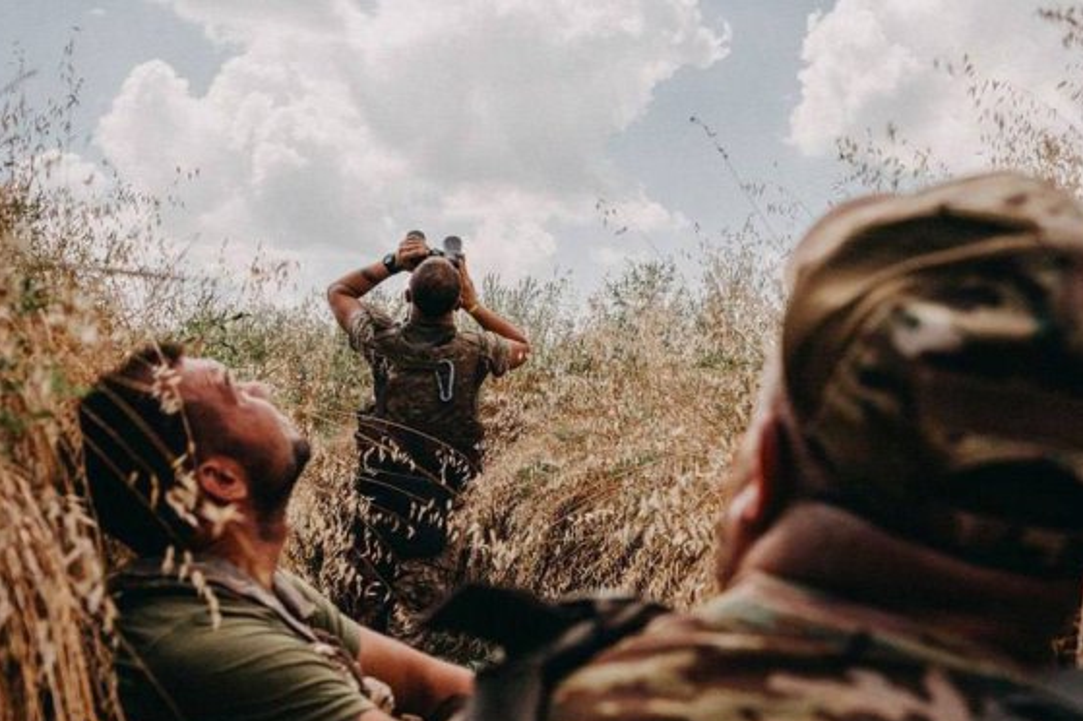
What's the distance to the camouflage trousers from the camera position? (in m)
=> Roughly 4.87 m.
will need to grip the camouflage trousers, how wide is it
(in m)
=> Roughly 0.44 m.
